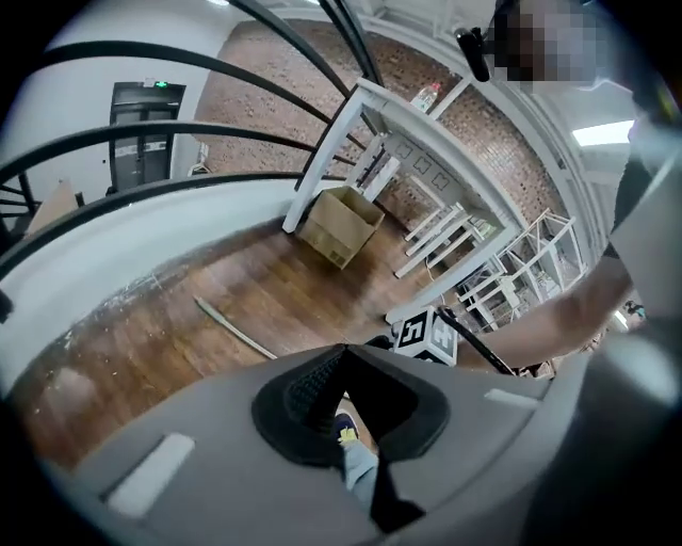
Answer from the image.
Check whether the distance from the camera to pixel 353,314 is below 100 centimetres. (Y/N) -> Y
What's the z-distance of the handle @ 230,326 from the camera? Write numbers in words. -> forty-one centimetres
What's nearer the camera in this picture, pixel 475,196 or pixel 478,212? -> pixel 475,196
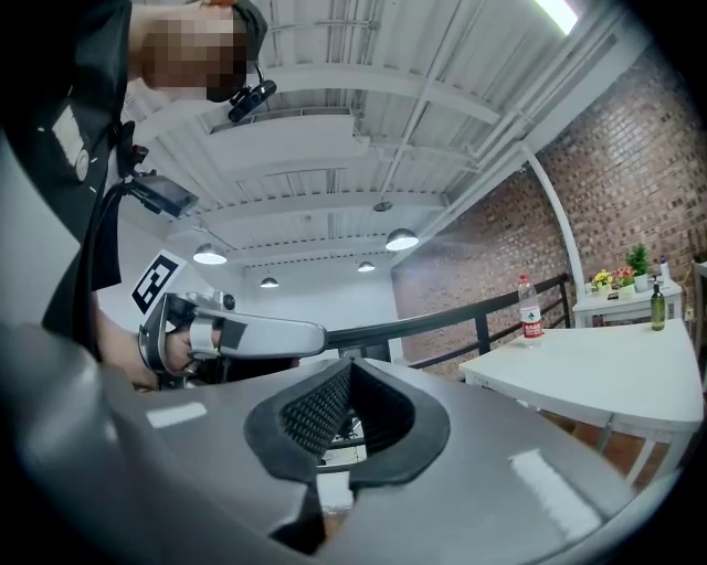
Check whether the distance from the camera to pixel 357,183 is below 120 centimetres. (Y/N) -> N
What's the z-distance of pixel 464,301 from the camera? Write numbers in words. -> two hundred eighty-five centimetres
What's nearer the camera in this picture, pixel 405,187 or pixel 496,323? -> pixel 496,323
